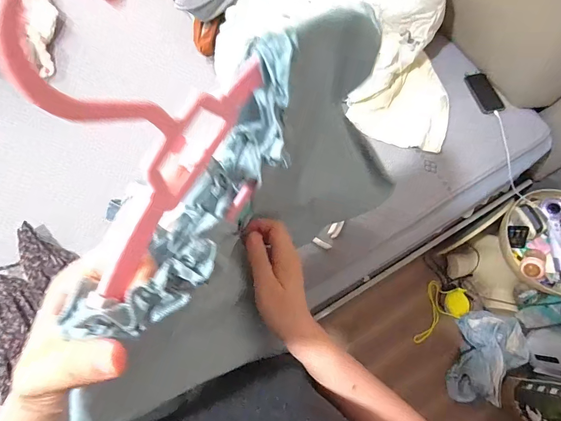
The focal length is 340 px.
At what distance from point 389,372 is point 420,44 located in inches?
45.51

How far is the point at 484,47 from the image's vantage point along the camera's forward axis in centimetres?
100.7

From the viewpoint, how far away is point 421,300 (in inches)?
53.70

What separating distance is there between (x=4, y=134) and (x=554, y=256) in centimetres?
180.6

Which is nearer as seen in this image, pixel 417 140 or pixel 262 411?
pixel 262 411

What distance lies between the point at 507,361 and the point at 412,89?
1048mm

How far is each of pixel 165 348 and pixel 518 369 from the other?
1428mm

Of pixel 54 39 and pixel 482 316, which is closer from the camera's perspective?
pixel 54 39

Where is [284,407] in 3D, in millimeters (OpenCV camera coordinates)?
(5, 174, 298)

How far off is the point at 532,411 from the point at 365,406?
1.11m

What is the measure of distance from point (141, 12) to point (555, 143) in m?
1.95

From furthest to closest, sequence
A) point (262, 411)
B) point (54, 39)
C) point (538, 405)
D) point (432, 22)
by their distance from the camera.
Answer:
1. point (54, 39)
2. point (538, 405)
3. point (432, 22)
4. point (262, 411)

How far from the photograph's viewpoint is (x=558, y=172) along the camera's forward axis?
1.14 m

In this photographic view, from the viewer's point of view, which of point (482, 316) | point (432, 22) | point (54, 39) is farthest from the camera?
point (482, 316)

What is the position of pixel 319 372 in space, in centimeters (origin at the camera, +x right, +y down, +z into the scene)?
(4.3, 17.3, 36.0)

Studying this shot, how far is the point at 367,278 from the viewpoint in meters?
1.11

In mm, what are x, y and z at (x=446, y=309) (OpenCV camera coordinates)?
(677, 400, 1344)

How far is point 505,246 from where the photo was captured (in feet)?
3.56

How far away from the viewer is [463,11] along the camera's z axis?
1.01 metres

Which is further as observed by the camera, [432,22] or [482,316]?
[482,316]

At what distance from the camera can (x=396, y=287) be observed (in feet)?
4.51

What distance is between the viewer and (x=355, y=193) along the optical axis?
585 millimetres

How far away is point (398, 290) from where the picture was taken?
1371 mm
